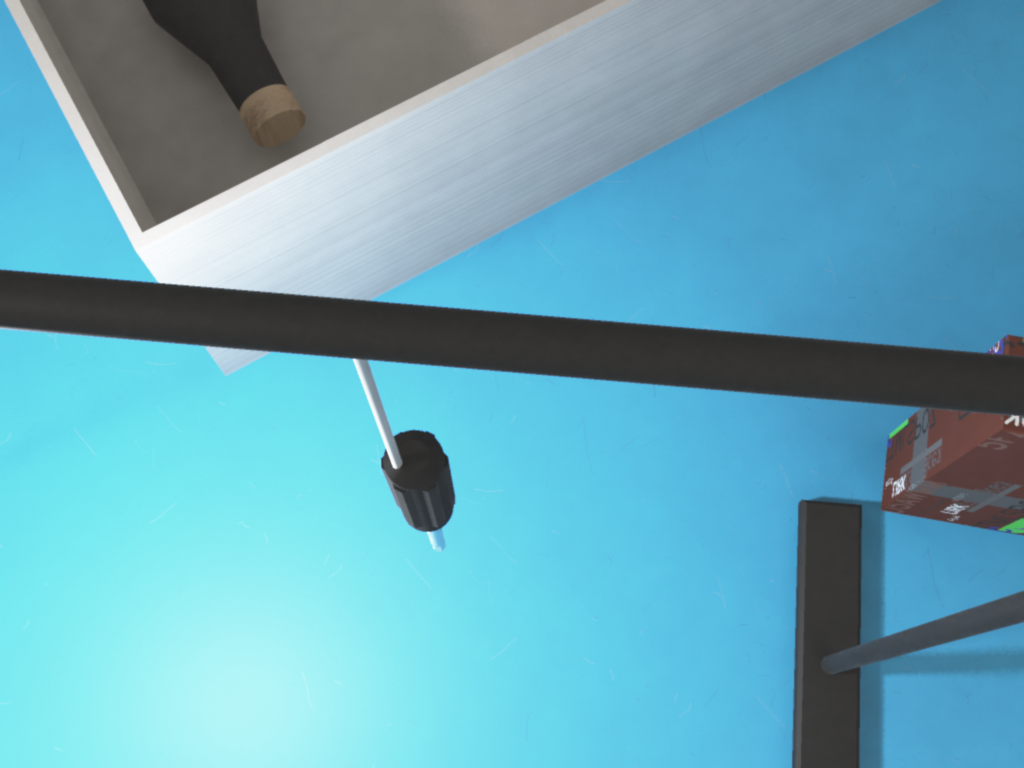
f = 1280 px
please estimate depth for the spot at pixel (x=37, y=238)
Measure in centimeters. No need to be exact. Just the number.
69
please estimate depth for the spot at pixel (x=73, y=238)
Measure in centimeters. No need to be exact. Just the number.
69
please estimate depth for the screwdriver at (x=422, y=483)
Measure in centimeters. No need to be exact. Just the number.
27
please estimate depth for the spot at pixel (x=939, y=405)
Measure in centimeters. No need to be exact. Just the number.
18
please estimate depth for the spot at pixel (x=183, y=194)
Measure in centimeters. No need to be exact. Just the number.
69
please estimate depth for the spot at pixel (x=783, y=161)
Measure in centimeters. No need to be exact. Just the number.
70
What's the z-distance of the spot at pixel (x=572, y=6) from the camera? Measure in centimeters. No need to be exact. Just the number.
73
